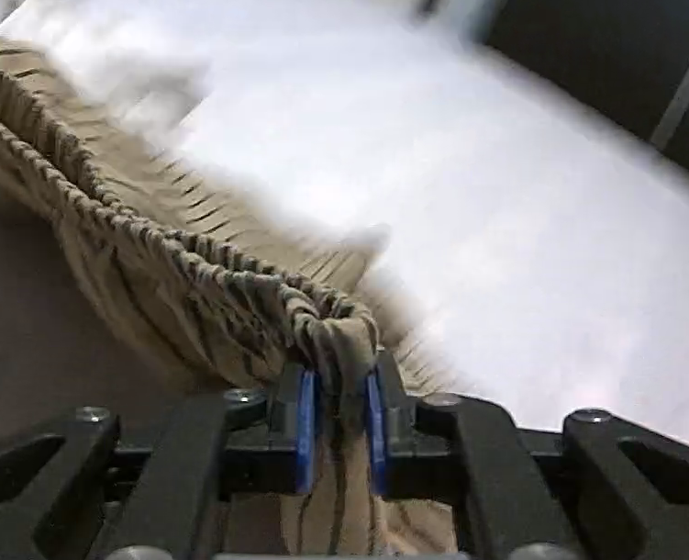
How far from the camera would you say the surface at (83, 351) is? Answer in metres. A rough figure will do.
Answer:
0.42 metres
I'd like to know the distance between the surface at (443, 5) and the surface at (83, 351). Answer in metres. A rough figure will do.
Answer:
2.44 metres
Measure the surface at (602, 453) to the surface at (298, 166), straight line. Answer in metres. A rough figure will do.
Answer:
0.71 metres
Estimate the true distance between the surface at (627, 51) and the surface at (508, 392). Answer in metres. A rough figure will do.
Answer:
2.09 metres
Which is more close to camera, the surface at (298, 166) or the surface at (627, 51)?
Answer:
The surface at (298, 166)
camera to the surface at (443, 5) distance pls
Answer in metres. A rough figure will do.
Answer:
2.52 metres
